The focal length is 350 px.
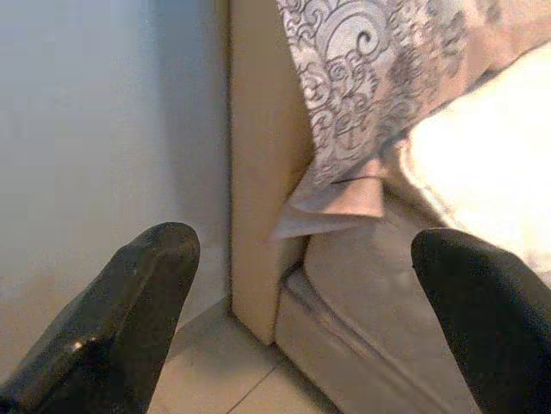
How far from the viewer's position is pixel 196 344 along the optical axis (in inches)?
33.12

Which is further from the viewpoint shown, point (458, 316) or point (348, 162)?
point (348, 162)

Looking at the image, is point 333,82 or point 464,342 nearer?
point 464,342

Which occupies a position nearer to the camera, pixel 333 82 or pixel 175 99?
pixel 333 82

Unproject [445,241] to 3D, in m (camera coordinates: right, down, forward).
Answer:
(0.042, 0.008, 0.088)

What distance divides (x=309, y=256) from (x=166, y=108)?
1.051 feet

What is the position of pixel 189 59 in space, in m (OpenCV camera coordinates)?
(-0.105, -0.183, 0.421)

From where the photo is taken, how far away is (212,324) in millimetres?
856

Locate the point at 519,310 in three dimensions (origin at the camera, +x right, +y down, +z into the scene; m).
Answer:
(0.043, 0.018, 0.062)

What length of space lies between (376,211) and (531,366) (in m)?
0.366

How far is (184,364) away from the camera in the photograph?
0.815m

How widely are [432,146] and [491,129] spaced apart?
0.347 feet

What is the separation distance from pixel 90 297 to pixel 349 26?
29.7 cm

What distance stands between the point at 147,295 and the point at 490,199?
40.2 cm

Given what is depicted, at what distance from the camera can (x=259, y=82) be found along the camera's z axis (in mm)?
418

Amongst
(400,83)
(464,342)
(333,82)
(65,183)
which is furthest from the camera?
(65,183)

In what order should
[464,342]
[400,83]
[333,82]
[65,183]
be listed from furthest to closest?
[65,183]
[400,83]
[333,82]
[464,342]

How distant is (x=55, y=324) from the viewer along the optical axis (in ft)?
0.197

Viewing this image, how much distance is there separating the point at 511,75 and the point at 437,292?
26.70 inches

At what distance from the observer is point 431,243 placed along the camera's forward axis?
3.68 inches

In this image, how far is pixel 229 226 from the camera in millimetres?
664

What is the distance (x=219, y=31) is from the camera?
1.389 ft

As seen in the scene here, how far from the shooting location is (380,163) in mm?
421
